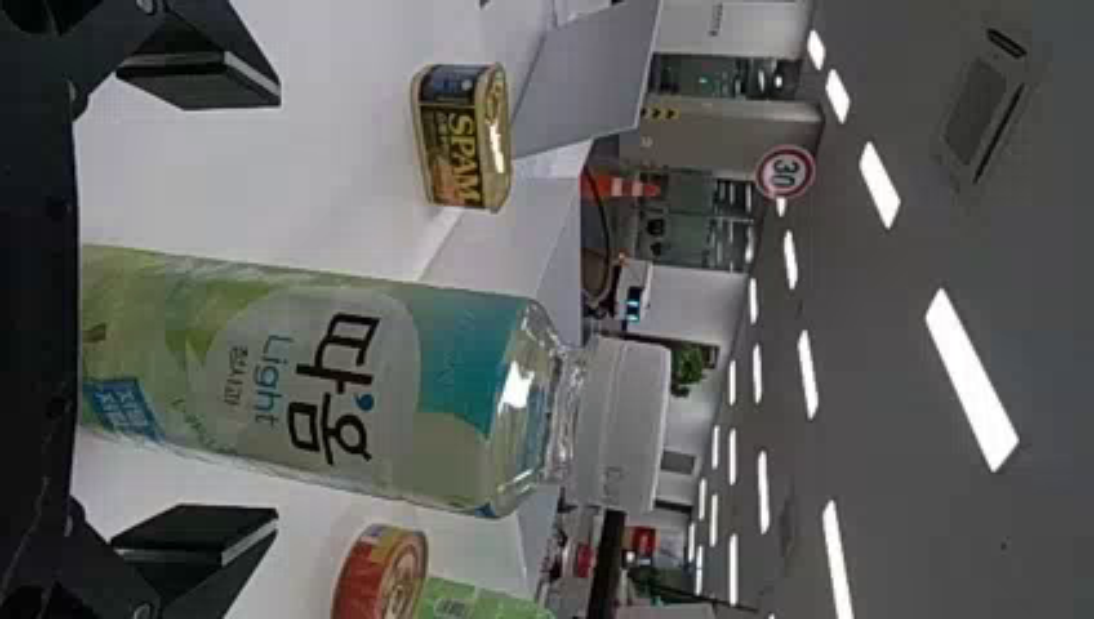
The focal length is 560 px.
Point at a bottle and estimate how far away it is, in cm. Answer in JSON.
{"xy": [377, 388], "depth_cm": 12.2}
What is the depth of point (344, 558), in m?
0.36
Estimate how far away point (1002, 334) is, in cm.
299.3
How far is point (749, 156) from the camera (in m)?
7.70
